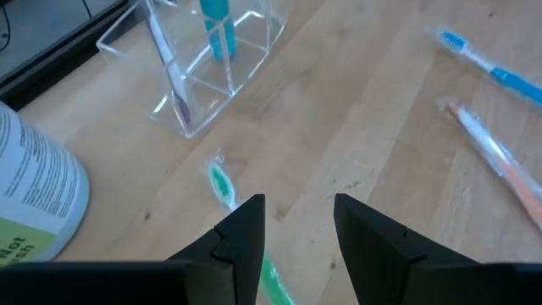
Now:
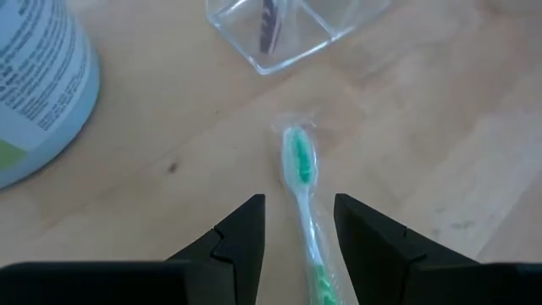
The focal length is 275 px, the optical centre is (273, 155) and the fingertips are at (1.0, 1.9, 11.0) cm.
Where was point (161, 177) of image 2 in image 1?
[141, 225]
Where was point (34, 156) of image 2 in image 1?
[60, 236]
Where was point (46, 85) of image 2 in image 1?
[58, 192]
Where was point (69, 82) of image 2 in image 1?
[70, 186]
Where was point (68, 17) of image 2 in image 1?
[60, 151]
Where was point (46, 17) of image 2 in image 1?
[49, 156]
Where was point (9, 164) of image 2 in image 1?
[48, 245]
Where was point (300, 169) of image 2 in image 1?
[220, 188]
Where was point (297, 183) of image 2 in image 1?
[222, 197]
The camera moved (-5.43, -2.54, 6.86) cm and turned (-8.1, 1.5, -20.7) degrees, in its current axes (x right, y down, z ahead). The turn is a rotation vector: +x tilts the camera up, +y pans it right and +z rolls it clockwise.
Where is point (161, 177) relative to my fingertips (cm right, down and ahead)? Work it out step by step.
Match in image 1: (141, 225)
Lens distortion: small
Without the rotation = (141, 225) rotated by (8.1, -1.5, 20.7) degrees = (125, 134)
Shift in y = 134 - 177 = -43 px
Pixels from centre = 134 - 155 = -21 px
Depth = (focal length × move down - pixels from centre × move ahead) / shift = (275 × (-2.54) - (-21) × 6.86) / (-43) = (-698.5 - (-144.06)) / (-43) = -554.44 / (-43) = 12.9 cm
Right of the camera = (x - centre x) × depth / focal length = (161 - 273) × 12.9 / 275 = -5.3 cm
Down from the camera = (y - centre y) × depth / focal length = (177 - 155) × 12.9 / 275 = 1.0 cm
From the fingertips = (right, down, depth) - fingertips = (-5.3, 1.0, 12.9) - (1.0, 1.9, 11.0) = (-6.3, -0.9, 1.9) cm
Between the fingers? no
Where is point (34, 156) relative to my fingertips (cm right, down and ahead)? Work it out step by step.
Match in image 1: (60, 236)
Lens distortion: small
Without the rotation = (60, 236) rotated by (8.1, -1.5, 20.7) degrees = (43, 116)
Shift in y = 116 - 156 = -40 px
Pixels from centre = 116 - 155 = -39 px
Depth = (focal length × move down - pixels from centre × move ahead) / shift = (275 × (-2.54) - (-39) × 6.86) / (-40) = (-698.5 - (-267.54)) / (-40) = -430.96 / (-40) = 10.8 cm
Right of the camera = (x - centre x) × depth / focal length = (34 - 273) × 10.8 / 275 = -9.4 cm
Down from the camera = (y - centre y) × depth / focal length = (156 - 155) × 10.8 / 275 = 0.0 cm
From the fingertips = (right, down, depth) - fingertips = (-9.4, 0.0, 10.8) - (1.0, 1.9, 11.0) = (-10.4, -1.9, -0.2) cm
Between the fingers? no
